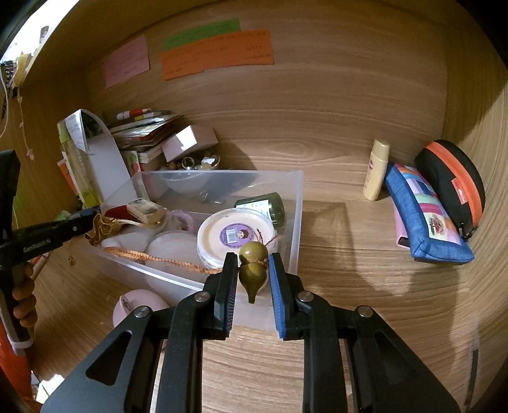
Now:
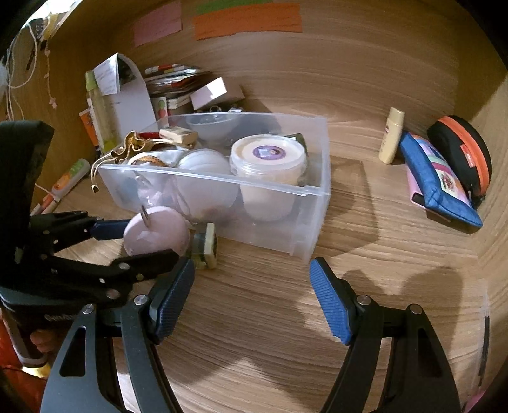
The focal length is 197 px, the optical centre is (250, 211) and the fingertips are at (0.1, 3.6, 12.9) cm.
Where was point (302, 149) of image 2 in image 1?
[272, 225]
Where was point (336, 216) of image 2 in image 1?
[315, 281]
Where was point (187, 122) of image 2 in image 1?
[161, 177]
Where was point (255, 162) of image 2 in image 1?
[222, 254]
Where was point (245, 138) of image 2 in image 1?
[212, 216]
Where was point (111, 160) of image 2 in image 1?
[86, 241]
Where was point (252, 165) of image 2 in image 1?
[218, 260]
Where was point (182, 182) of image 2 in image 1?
[151, 279]
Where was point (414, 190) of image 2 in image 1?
[400, 233]
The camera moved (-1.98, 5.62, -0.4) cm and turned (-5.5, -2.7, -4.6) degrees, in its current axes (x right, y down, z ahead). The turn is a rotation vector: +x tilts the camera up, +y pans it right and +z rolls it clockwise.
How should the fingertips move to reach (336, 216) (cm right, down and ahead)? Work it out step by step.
Match in image 1: (315, 281)
Lens distortion: too large to triangulate
Estimated depth ≈ 20.2 cm
Right of the camera ≈ 9.4 cm
Down from the camera ≈ 0.6 cm
From the fingertips = (right, down, depth) − fingertips = (9.4, 0.6, 20.2) − (0.1, 3.6, 12.9) = (9.3, -3.0, 7.3) cm
If I closed now, would that point be between the fingertips? no
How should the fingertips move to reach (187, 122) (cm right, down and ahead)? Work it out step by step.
Match in image 1: (161, 177)
Lens distortion: too large to triangulate
Estimated depth ≈ 28.4 cm
Right of the camera ≈ -10.2 cm
Down from the camera ≈ -14.5 cm
From the fingertips = (right, down, depth) − fingertips = (-10.2, -14.5, 28.4) − (0.1, 3.6, 12.9) = (-10.3, -18.1, 15.5) cm
If I closed now, would that point be between the fingertips? no
